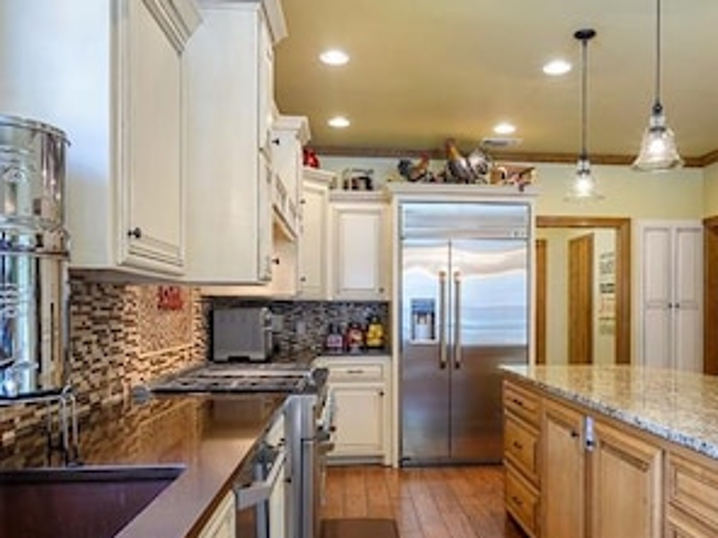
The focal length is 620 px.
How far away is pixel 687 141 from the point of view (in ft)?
17.2

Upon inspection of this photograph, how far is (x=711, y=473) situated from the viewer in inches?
57.1

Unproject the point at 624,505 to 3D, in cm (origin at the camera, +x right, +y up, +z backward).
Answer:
(87, -77, -189)

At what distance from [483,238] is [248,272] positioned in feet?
8.93

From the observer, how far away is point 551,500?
2580mm

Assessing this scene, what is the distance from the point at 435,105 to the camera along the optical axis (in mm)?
4427

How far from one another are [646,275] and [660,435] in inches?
170

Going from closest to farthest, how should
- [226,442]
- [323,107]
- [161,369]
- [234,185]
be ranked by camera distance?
[226,442]
[234,185]
[161,369]
[323,107]

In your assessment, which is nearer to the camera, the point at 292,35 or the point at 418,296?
the point at 292,35

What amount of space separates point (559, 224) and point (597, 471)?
369cm

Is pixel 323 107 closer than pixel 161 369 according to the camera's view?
No

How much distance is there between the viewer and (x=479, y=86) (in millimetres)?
4048

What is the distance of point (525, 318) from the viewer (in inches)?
185

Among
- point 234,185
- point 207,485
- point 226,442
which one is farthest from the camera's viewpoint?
point 234,185

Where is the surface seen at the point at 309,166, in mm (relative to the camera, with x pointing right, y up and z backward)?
(-368, 803, -5089)

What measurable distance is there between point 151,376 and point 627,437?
203 cm

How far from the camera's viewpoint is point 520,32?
3295 mm

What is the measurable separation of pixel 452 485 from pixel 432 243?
179 cm

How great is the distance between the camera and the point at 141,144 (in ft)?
6.03

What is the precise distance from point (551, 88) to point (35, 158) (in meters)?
3.50

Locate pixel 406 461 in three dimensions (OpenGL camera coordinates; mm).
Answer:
(388, -1516, -4695)

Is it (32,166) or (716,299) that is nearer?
(32,166)

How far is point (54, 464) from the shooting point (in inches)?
54.1
